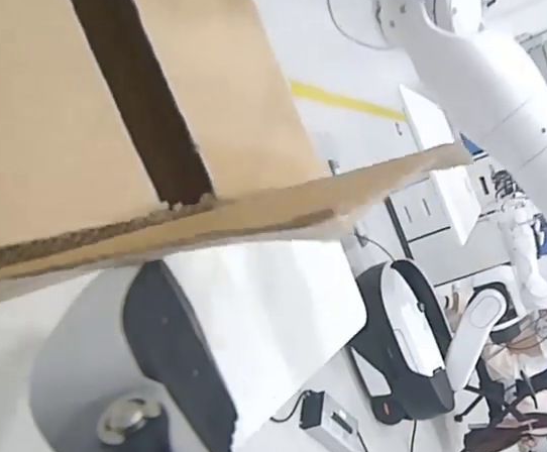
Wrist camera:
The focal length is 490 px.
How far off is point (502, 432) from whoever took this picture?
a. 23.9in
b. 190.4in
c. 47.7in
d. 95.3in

d

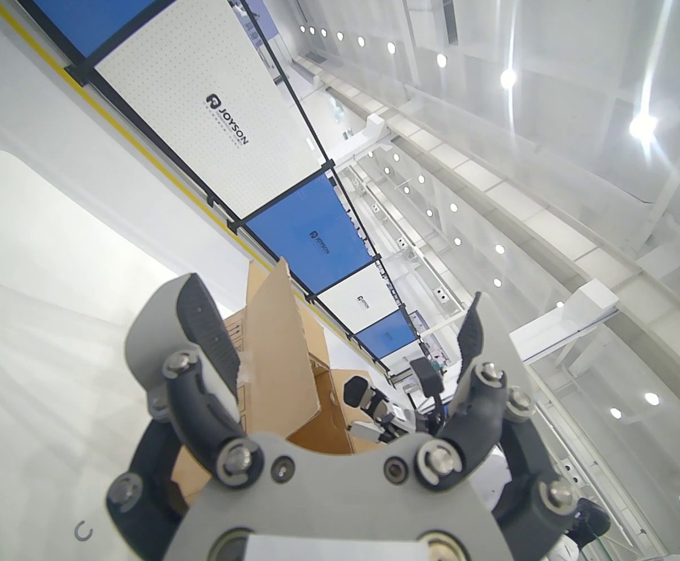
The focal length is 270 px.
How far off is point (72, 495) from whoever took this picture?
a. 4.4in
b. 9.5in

b

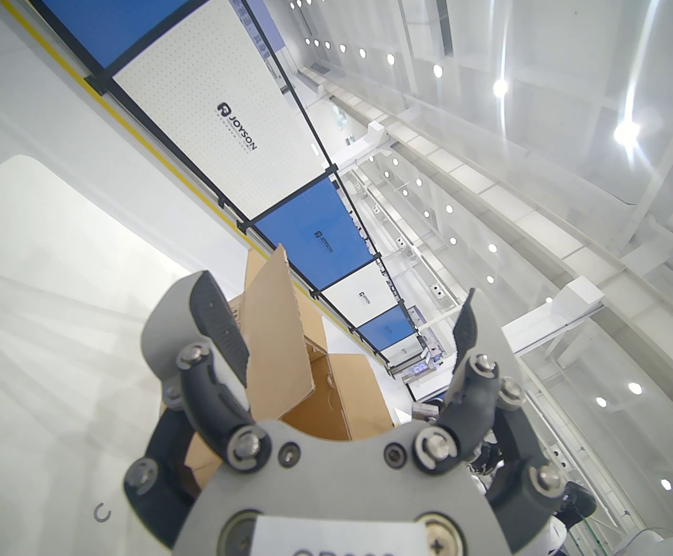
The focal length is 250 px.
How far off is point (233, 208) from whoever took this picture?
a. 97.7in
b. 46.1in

a

